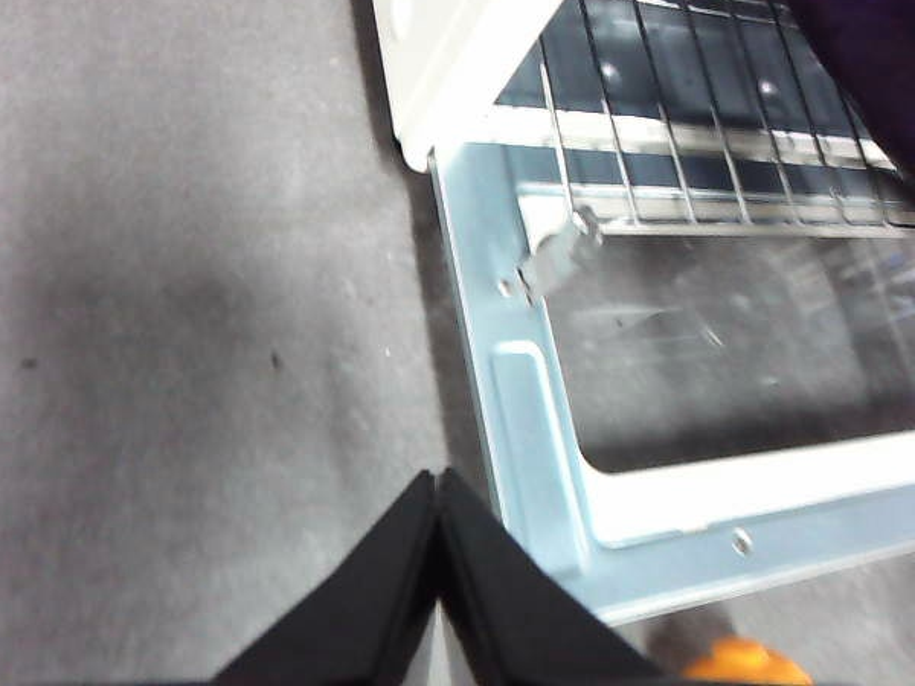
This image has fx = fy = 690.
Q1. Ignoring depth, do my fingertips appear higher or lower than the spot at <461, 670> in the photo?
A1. higher

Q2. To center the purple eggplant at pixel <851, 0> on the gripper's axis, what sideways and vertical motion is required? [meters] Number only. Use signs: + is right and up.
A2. [0.152, 0.092]

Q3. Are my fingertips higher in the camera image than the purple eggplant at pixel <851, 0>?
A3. no

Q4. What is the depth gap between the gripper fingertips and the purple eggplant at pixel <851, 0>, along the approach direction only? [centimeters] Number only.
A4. 17.7

